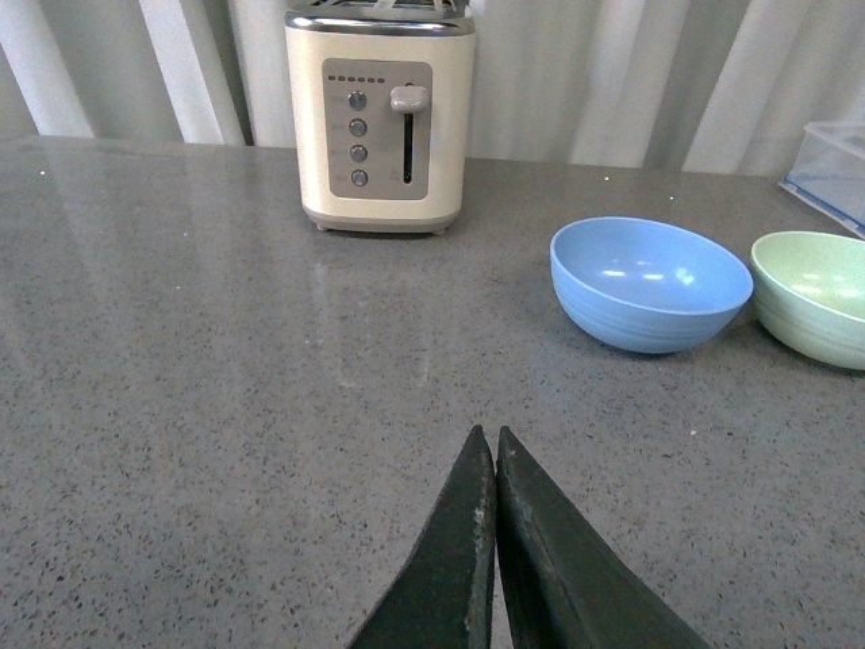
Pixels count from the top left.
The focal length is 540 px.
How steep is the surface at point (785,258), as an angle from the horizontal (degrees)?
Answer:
approx. 57°
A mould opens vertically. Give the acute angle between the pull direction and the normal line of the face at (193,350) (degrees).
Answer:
approx. 0°
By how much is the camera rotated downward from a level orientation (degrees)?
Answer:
approx. 34°
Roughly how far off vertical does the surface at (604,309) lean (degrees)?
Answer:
approx. 13°
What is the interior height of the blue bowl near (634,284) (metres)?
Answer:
approx. 0.04 m
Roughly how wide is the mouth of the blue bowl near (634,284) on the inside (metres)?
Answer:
approx. 0.13 m
